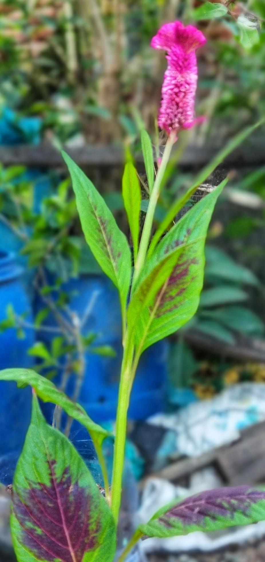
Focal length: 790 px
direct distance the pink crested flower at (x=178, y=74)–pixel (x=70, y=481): 10.6 inches
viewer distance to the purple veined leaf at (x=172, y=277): 21.0 inches
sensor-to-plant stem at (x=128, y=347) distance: 21.3 inches
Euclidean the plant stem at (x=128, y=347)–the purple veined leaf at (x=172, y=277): 2.2 inches
